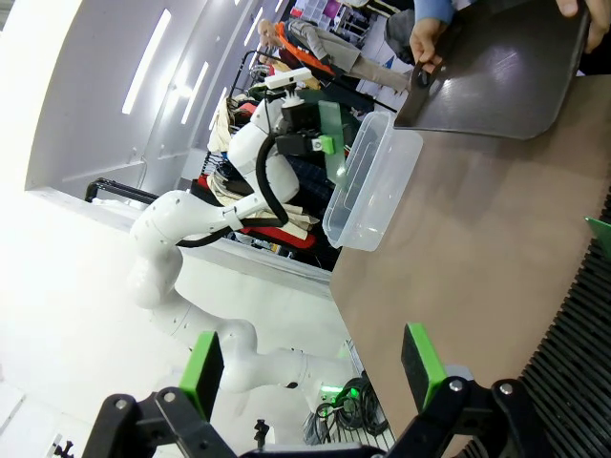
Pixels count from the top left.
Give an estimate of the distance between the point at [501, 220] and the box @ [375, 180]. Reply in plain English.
Roughly 0.324 m in a straight line.
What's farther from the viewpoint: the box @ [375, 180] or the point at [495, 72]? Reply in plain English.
It's the box @ [375, 180].
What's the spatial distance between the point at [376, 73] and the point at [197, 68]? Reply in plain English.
2.981 m or so.
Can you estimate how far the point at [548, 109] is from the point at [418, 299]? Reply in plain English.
Somewhere around 0.370 m.
